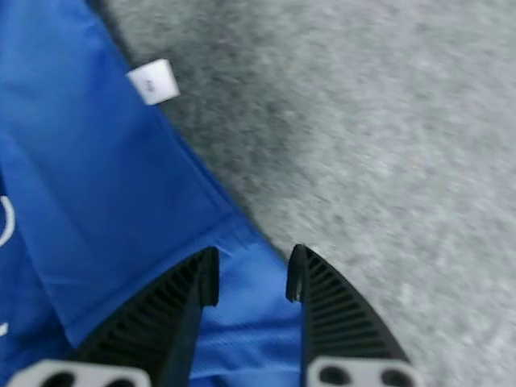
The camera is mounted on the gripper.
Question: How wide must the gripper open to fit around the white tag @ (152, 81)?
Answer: 1.7 centimeters

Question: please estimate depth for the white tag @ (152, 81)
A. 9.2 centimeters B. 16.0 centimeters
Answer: B. 16.0 centimeters

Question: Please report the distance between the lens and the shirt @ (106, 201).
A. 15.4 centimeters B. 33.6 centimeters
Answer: A. 15.4 centimeters

